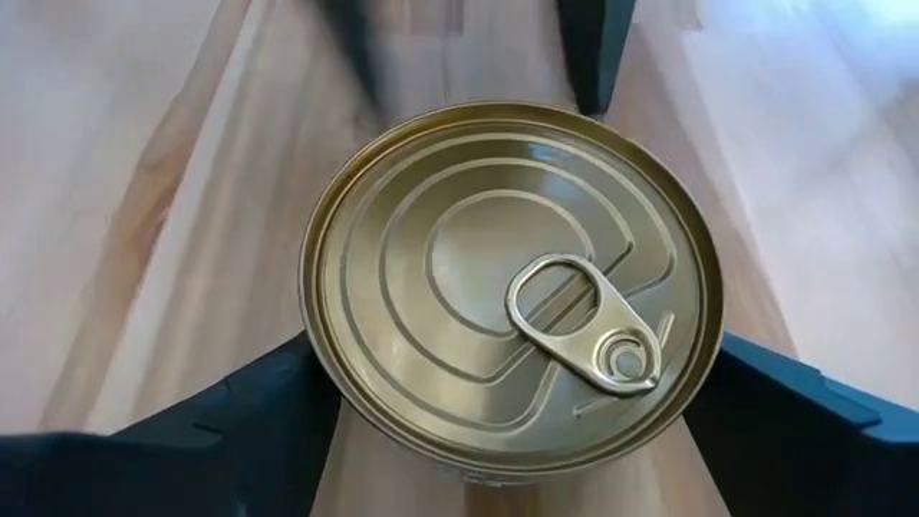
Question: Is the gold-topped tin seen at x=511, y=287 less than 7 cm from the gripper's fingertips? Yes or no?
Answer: yes

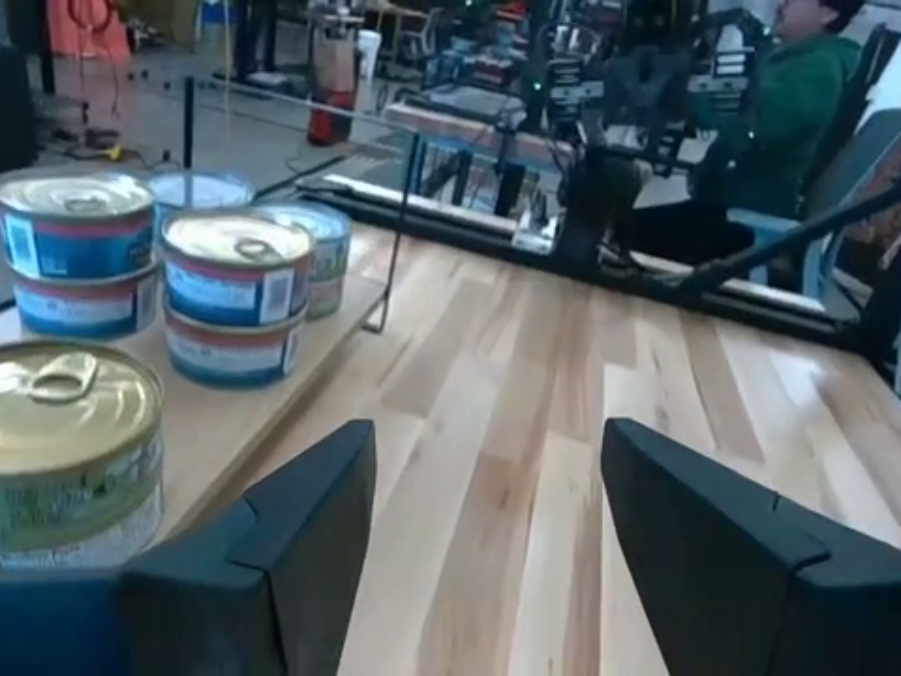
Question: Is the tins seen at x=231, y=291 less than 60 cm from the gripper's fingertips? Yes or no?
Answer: yes

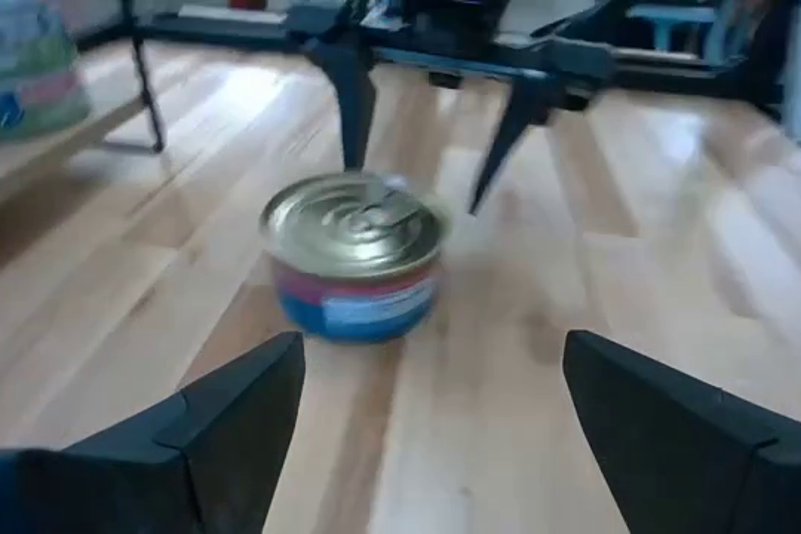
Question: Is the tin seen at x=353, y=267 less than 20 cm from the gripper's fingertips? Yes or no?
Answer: yes

